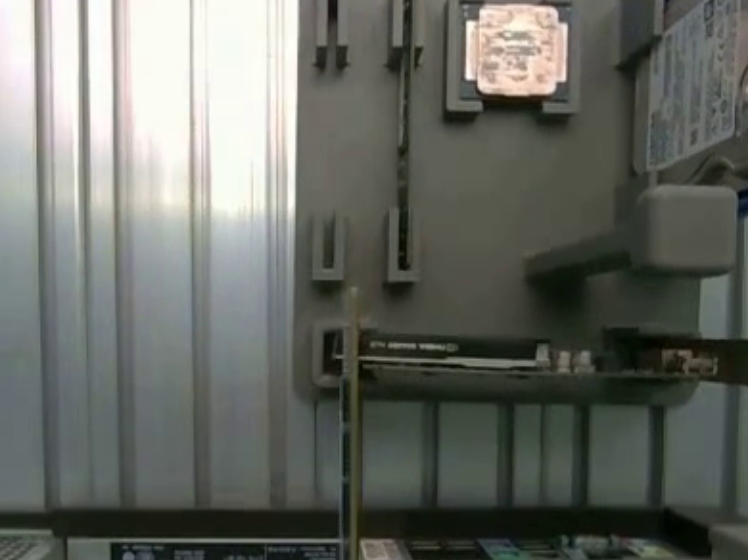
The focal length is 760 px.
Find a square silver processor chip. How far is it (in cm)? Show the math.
Pixel: (520, 60)
Endpoints: (517, 4), (517, 96)
Size in the image = 96 - 4 = 92 px
Actual size: about 4.4 cm
Distance from the camera = focal length * actual size / size in the image = 760 * 4.4 / 92 = 36.3 cm
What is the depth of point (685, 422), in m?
0.396
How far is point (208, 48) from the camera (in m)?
0.385
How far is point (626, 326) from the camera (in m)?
0.382
